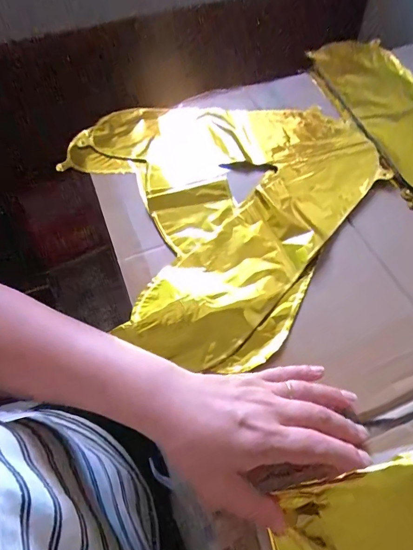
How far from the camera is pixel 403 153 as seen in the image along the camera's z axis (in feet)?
1.482

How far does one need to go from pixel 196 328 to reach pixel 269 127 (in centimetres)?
32.8

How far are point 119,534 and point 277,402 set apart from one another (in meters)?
0.196

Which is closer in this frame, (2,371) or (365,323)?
(2,371)

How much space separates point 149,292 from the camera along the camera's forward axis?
349mm

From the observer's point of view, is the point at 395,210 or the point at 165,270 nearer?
the point at 165,270

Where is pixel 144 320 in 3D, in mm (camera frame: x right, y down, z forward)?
(-57, 42, 334)

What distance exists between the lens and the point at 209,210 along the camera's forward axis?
1.347ft

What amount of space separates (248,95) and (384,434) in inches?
18.99

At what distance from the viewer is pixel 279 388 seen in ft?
0.899

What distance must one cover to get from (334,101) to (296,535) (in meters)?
0.544

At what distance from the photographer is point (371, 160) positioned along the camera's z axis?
444 mm

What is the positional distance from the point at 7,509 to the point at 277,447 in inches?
6.22

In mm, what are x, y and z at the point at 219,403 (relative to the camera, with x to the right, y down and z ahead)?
(9, 89, 251)

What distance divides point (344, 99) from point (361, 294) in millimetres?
340

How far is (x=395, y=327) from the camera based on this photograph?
333mm

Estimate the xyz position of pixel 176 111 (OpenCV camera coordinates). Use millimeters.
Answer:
(-42, -234, 520)

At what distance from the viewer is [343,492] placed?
0.852ft

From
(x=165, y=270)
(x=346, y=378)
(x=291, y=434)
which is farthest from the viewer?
(x=165, y=270)

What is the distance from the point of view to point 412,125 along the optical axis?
476 millimetres

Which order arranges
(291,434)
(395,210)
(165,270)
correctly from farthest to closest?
1. (395,210)
2. (165,270)
3. (291,434)

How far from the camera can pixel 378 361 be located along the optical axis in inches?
12.50

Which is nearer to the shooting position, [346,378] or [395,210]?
[346,378]
